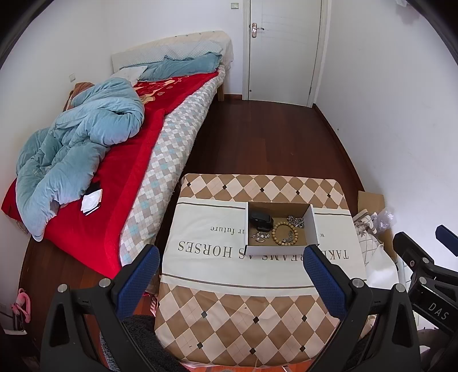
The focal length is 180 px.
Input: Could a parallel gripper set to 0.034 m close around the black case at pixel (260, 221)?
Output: No
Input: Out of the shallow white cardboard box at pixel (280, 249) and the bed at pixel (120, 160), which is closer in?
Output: It's the shallow white cardboard box.
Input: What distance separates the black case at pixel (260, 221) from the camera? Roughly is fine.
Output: 45 cm from the camera.
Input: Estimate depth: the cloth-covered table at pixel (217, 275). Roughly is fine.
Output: The cloth-covered table at pixel (217, 275) sits about 40 cm away.
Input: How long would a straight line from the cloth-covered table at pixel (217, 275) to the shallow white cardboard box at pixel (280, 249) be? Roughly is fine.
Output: Somewhere around 17 cm.
